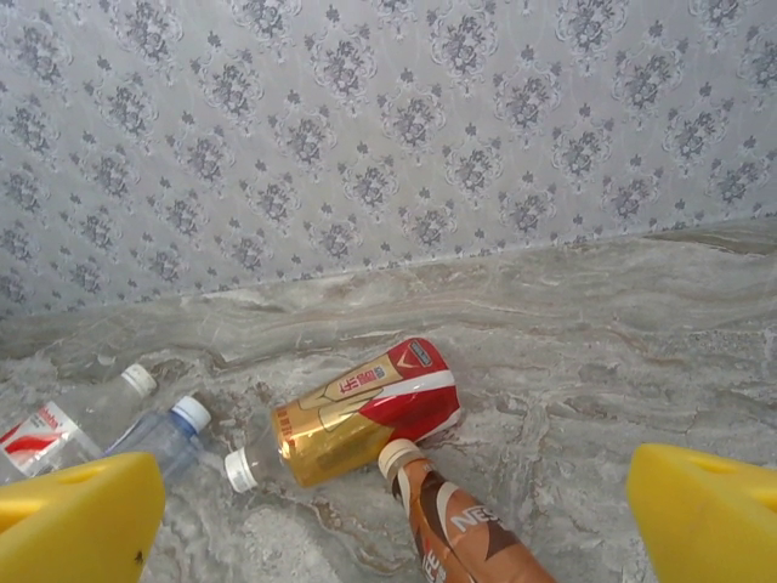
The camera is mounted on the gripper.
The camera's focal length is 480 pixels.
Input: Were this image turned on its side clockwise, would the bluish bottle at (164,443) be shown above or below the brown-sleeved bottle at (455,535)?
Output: above
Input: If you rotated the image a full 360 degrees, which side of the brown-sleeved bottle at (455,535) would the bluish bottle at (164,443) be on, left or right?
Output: left
